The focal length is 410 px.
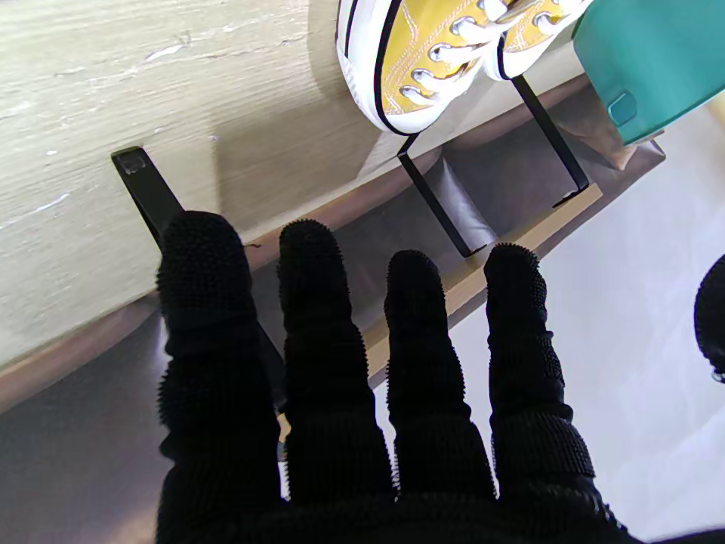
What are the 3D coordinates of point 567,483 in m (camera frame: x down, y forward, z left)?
(0.047, 0.086, -0.045)

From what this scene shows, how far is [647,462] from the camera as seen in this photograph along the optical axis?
19.86 inches

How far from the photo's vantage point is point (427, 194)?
49.8 centimetres

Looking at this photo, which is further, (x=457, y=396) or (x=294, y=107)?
(x=294, y=107)

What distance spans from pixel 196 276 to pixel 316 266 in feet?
0.083

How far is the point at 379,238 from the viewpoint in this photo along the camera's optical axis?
1.773ft

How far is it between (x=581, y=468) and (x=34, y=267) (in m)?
0.311

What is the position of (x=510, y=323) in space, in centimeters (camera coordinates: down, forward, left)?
(1.4, 11.1, -4.1)

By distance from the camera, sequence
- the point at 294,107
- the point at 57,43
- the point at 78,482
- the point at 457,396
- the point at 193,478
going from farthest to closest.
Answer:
the point at 78,482, the point at 294,107, the point at 57,43, the point at 457,396, the point at 193,478

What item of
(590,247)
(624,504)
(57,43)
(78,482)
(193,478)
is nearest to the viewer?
(193,478)

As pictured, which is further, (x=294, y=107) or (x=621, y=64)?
(x=621, y=64)

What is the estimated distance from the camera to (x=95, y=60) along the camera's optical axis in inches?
6.41

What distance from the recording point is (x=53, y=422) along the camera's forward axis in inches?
15.75

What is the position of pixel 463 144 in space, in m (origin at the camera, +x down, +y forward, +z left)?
(-0.183, 0.580, -0.146)

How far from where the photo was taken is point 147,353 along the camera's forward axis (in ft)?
1.451

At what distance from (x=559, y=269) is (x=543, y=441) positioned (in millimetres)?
533

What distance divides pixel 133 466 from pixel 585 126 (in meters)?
0.740

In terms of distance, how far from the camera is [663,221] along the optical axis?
63.9 cm

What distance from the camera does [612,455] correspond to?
499 millimetres

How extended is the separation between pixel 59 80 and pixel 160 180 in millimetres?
66

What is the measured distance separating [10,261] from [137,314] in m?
0.202

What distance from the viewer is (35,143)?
0.602ft

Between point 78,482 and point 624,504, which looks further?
point 624,504
